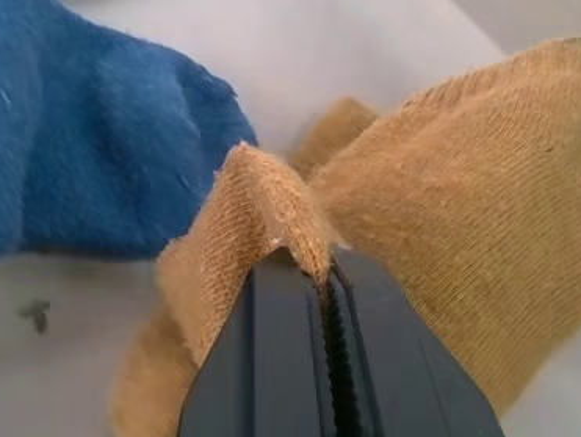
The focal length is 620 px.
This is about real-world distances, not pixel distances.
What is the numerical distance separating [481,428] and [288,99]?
18.6 centimetres

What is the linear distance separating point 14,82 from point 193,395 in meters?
0.113

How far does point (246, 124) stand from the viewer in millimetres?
202

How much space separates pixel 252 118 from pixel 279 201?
128 mm

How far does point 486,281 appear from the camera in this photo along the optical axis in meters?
0.129

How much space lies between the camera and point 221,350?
70 mm

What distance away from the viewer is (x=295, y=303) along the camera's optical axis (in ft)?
0.249

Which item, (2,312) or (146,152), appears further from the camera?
(146,152)

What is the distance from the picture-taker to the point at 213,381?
66mm

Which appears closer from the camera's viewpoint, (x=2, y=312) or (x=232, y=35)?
(x=2, y=312)

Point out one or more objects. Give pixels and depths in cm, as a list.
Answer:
- mustard sock [486,196]: 13.2 cm

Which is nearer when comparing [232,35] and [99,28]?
[99,28]

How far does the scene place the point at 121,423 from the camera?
0.440ft

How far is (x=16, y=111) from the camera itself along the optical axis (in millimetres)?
144

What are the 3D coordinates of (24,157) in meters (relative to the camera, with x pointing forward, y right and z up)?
(0.144, -0.064, 0.015)

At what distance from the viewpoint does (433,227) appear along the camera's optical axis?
12.7cm

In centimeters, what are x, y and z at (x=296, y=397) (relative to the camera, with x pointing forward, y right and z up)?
(6.3, 0.1, -1.8)

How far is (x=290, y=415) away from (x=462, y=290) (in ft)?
0.242
